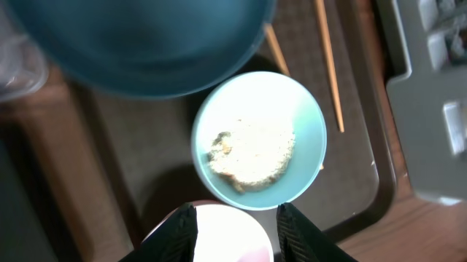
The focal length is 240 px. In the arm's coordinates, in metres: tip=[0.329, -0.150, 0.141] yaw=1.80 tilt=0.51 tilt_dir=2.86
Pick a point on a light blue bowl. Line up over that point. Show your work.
Light blue bowl: at (258, 137)
Where the gripper would land: (200, 171)
Offset right in the picture ≈ 0.062 m
Offset up in the picture ≈ 0.027 m
Picture right, in the arm's axes = (cos(yaw), sin(yaw)) = (cos(1.80), sin(1.80)) = (-0.227, 0.974)
Picture up, in the arm's axes = (-sin(yaw), cos(yaw)) = (-0.974, -0.227)
Move = offset right × picture right + offset up × picture up = 0.062 × (-0.227, 0.974) + 0.027 × (-0.974, -0.227) = (-0.040, 0.054) m
Goal = tip + move = (0.329, -0.150) + (-0.040, 0.054) = (0.289, -0.096) m
Distance to move = √((-0.040)² + 0.054²) = 0.067 m
Lined up already (within 0.02 m)? 0.067 ≥ 0.02, so no
